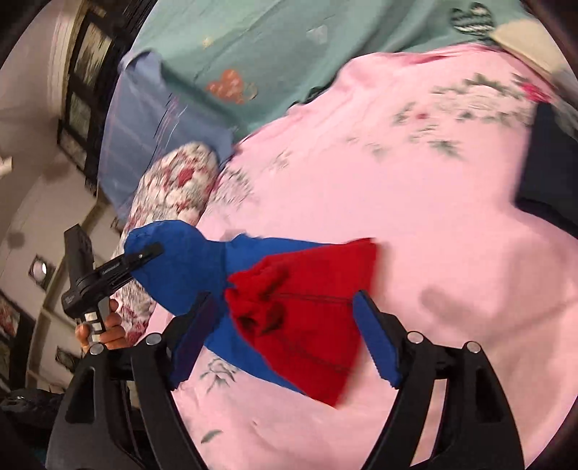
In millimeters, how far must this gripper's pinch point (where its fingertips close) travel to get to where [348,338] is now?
81

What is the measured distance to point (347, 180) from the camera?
12.25 inches

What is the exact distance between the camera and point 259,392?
0.614 feet

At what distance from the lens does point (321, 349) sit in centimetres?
17.4

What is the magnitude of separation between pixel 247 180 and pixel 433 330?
524 millimetres

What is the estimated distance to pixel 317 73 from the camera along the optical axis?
1.536 ft

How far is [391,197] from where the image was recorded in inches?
9.53

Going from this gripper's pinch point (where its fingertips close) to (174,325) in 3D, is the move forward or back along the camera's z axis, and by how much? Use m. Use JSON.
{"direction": "back", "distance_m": 0.050}

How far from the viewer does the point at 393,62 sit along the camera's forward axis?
1.085 ft

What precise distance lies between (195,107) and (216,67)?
18.4cm

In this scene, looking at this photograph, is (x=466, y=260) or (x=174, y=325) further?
(x=466, y=260)

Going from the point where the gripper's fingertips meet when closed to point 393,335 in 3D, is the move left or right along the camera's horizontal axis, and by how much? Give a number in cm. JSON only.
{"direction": "right", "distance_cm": 4.1}

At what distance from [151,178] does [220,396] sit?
0.872m

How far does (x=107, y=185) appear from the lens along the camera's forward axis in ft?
4.134

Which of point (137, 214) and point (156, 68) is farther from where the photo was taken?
point (137, 214)

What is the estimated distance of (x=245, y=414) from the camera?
174mm

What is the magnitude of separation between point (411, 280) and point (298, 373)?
131mm

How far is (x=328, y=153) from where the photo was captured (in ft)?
1.240

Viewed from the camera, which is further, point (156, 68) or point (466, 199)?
point (156, 68)

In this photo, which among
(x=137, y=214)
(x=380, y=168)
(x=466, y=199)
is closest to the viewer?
(x=466, y=199)

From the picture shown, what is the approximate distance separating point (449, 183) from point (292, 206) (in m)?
0.244

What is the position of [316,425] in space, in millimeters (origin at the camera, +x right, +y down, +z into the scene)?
(26, 160, 135)

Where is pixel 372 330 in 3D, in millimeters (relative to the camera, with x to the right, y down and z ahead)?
(39, 43, 88)

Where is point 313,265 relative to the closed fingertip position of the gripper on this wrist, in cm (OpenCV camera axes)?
(2.8, -0.6, 9.9)

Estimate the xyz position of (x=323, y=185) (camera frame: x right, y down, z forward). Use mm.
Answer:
(59, -80, 343)

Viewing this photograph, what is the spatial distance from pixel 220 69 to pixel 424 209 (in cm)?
66.2

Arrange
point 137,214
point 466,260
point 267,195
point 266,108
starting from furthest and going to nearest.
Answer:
point 137,214 > point 266,108 > point 267,195 > point 466,260
